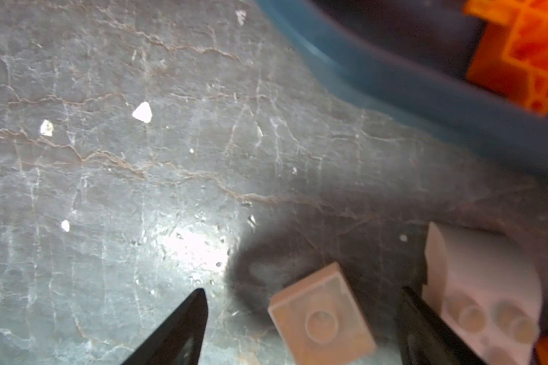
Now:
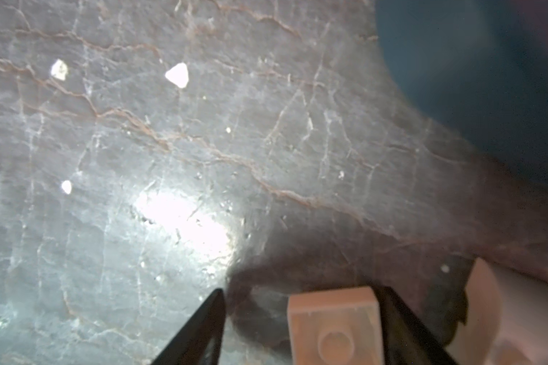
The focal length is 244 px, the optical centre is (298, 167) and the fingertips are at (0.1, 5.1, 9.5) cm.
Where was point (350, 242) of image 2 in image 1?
[313, 229]
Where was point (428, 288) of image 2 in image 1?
[392, 259]
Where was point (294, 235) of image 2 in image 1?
[262, 232]
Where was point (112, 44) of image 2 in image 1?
[86, 98]
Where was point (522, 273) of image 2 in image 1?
[475, 229]
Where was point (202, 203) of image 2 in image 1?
[180, 218]
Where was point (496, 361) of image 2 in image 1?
[449, 311]
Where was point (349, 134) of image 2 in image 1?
[295, 134]
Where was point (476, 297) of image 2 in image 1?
[432, 259]
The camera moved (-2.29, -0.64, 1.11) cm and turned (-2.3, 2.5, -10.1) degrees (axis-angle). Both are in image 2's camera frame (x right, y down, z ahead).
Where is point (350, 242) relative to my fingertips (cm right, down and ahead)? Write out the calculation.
Same point in image 1: (313, 229)
Lens distortion: small
Without the rotation = (313, 229) rotated by (2.3, -2.5, 10.1) degrees = (292, 219)
Shift in x = 292 − 350 = -58 px
Pixels from centre = 292 − 298 = -6 px
Depth = (focal length × move right − pixels from centre × move ahead) / shift = (244 × (-2.29) − (-6) × 1.11) / (-58) = (-558.76 − (-6.66)) / (-58) = -552.1 / (-58) = 9.5 cm
Right of the camera ≈ 2.1 cm
Down from the camera ≈ 2.7 cm
From the fingertips = (right, down, depth) − fingertips = (2.1, 2.7, 9.5) − (0.1, 5.1, 9.5) = (2.0, -2.4, 0.0) cm
If I closed now, would that point be between the fingertips? no
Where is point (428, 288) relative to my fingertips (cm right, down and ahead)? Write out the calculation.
Same point in image 1: (392, 259)
Lens distortion: small
Without the rotation = (392, 259) rotated by (2.3, -2.5, 10.1) degrees = (363, 260)
Shift in x = 363 − 428 = -65 px
Pixels from centre = 363 − 298 = 65 px
Depth = (focal length × move right − pixels from centre × move ahead) / shift = (244 × (-2.29) − 65 × 1.11) / (-65) = (-558.76 − 72.15) / (-65) = -630.91 / (-65) = 9.7 cm
Right of the camera ≈ 5.2 cm
Down from the camera ≈ 4.5 cm
From the fingertips = (right, down, depth) − fingertips = (5.2, 4.5, 9.7) − (0.1, 5.1, 9.5) = (5.1, -0.6, 0.2) cm
If I closed now, would that point be between the fingertips? no
